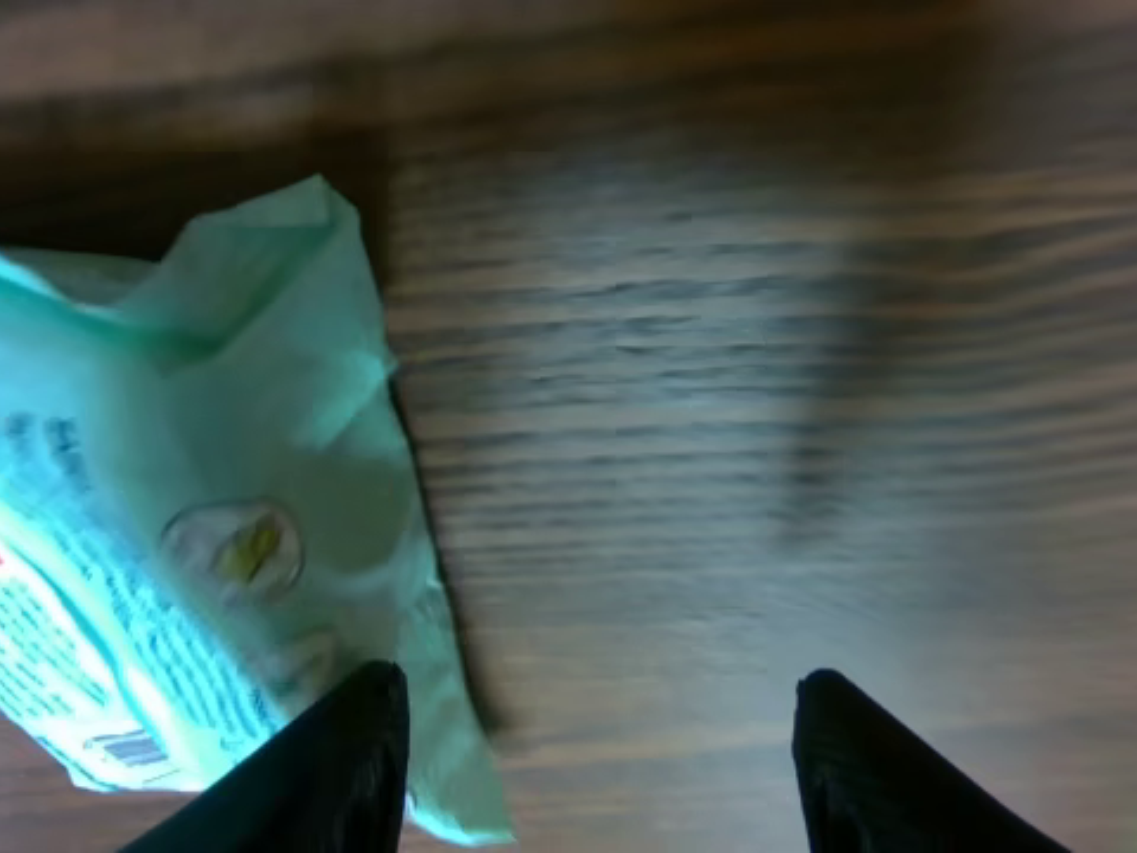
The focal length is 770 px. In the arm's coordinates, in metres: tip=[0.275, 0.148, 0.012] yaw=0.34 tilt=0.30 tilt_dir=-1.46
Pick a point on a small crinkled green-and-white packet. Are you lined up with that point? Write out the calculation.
Small crinkled green-and-white packet: pixel (145, 541)
Spot straight below the gripper: (619, 565)
Error right in the image: about -0.038 m
Error up in the image: about 0.039 m
Image right, in the arm's axes = (cos(yaw), sin(yaw)) = (cos(0.34), sin(0.34)) = (0.943, 0.333)
Image up, in the arm's axes = (-sin(yaw), cos(yaw)) = (-0.333, 0.943)
Move = error right * image right + error up * image up = -0.038 * (0.943, 0.333) + 0.039 * (-0.333, 0.943) = (-0.049, 0.024) m
New position = tip + move = (0.275, 0.148) + (-0.049, 0.024) = (0.226, 0.172) m
Length of the move = sqrt((-0.049)^2 + 0.024^2) = 0.055 m
Lined up (within 0.02 m)? 0.055 >= 0.02, so no
